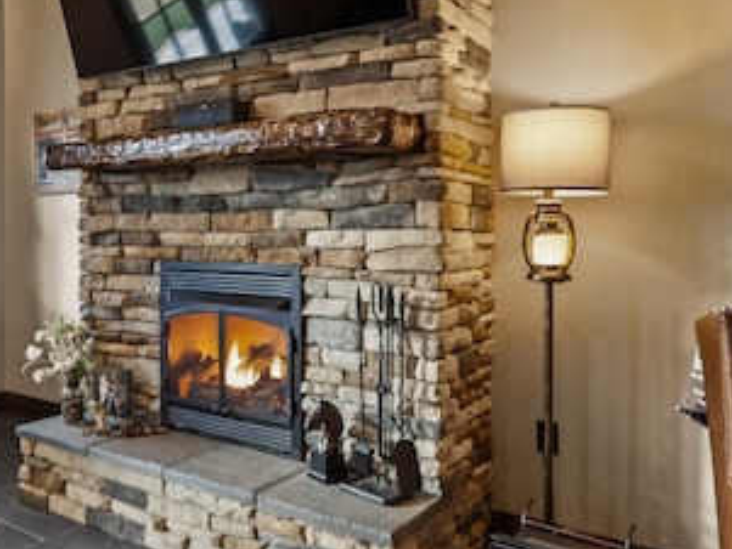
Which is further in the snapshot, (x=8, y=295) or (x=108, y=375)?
(x=8, y=295)

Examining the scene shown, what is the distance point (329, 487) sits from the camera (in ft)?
8.77

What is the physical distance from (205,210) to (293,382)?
81cm

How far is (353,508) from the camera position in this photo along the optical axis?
249 centimetres

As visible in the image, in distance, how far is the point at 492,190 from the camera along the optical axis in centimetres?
307

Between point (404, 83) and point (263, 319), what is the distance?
3.40ft

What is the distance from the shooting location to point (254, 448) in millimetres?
3007

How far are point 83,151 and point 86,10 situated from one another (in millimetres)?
668

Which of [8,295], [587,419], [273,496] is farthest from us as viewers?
[8,295]

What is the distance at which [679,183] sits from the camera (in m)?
2.82

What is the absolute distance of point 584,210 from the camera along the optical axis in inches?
116

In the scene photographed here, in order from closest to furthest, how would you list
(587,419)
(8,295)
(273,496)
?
(273,496)
(587,419)
(8,295)

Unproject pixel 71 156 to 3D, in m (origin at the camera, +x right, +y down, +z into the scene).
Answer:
(-1.29, -0.52, 3.15)

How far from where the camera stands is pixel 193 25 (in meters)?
2.96

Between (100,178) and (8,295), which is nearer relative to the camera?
(100,178)

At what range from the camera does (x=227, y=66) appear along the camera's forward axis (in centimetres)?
305

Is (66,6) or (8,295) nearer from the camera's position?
(66,6)

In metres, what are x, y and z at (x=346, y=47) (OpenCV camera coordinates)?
(-0.08, -0.83, 2.78)

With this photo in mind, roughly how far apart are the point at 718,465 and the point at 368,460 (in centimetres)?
103

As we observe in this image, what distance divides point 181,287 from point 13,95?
7.48ft

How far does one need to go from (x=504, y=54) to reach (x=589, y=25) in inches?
11.9

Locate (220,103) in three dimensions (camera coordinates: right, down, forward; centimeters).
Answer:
(-57, -66, 286)

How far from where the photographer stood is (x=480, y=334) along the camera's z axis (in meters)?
3.00
